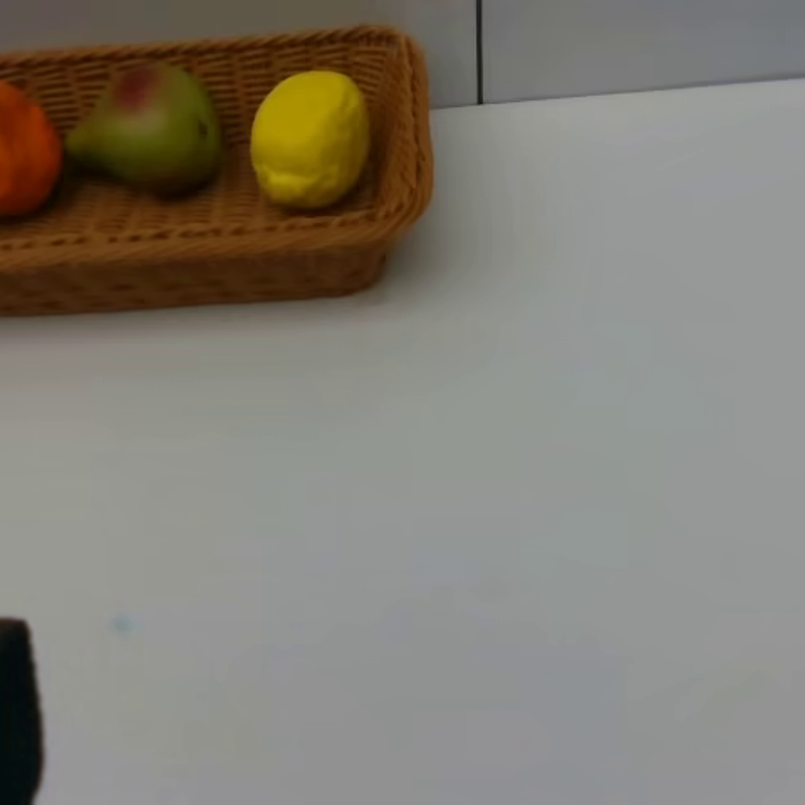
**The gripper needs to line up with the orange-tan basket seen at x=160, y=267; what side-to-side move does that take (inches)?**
left 5.1

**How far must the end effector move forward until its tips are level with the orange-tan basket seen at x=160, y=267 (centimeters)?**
40.4

